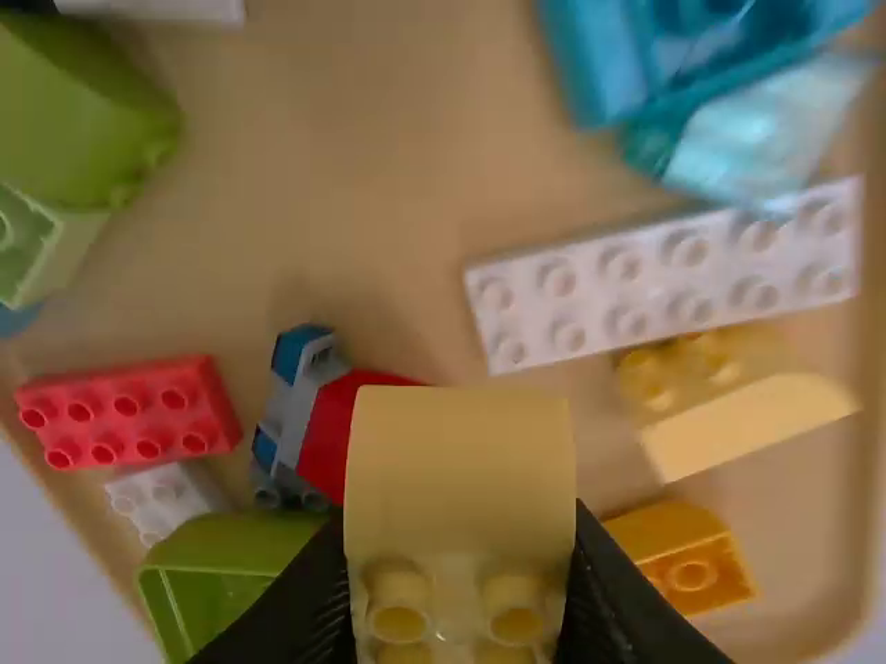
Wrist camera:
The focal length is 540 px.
If the gripper closed right now aiming at the white brick at pixel (665, 278), on which side of the gripper, from the camera's view, would the white brick at pixel (665, 278) be left behind, left or right? -> right
Seen from behind a backlit sign showing this photo, does the red brick at pixel (130, 414) appear to the left or right of the pale yellow block at pixel (458, 479)? -> right
Starting at the white brick at pixel (665, 278) in the picture, which horizontal direction leads away from the red brick at pixel (130, 414), left or right? -> right
Poking the orange brick at pixel (687, 556) so it drifts away from the pale yellow block at pixel (458, 479): right or left side, as the camera sees it? -> left
